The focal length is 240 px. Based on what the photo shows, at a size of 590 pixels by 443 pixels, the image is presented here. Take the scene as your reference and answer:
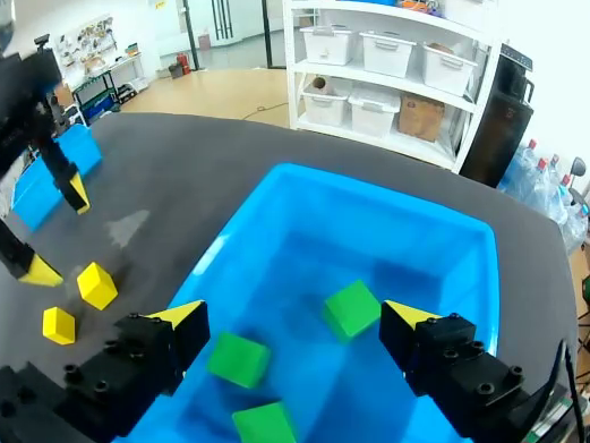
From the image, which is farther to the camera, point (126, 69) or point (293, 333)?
point (126, 69)

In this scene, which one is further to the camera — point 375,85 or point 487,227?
point 375,85

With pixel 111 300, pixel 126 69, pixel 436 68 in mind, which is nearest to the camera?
pixel 111 300

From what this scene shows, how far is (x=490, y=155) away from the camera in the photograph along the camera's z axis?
1039 millimetres

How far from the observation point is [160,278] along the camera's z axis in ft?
0.648

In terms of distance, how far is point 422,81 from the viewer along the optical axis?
1001 millimetres

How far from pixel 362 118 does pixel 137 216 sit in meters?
1.332

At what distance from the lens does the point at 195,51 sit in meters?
2.916

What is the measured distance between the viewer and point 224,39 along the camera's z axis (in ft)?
8.844

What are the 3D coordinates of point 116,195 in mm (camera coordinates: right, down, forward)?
(-267, -39, 282)

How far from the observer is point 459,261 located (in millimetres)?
151

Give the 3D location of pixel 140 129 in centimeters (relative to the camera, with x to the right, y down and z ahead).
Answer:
(-33.3, -19.6, 41.1)

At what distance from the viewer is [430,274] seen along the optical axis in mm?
175

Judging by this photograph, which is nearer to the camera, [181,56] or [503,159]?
[503,159]

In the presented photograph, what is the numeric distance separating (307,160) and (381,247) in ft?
0.512

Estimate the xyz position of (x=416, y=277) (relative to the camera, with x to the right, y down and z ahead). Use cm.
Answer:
(10.1, 4.7, 17.8)

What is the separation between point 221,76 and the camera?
280.7 centimetres

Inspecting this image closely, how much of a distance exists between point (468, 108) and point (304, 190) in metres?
1.280

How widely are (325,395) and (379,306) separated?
7.6cm

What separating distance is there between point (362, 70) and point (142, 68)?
160.33 inches

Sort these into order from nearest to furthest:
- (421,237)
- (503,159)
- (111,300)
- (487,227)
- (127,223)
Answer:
1. (487,227)
2. (421,237)
3. (111,300)
4. (127,223)
5. (503,159)

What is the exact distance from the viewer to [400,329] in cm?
8.3
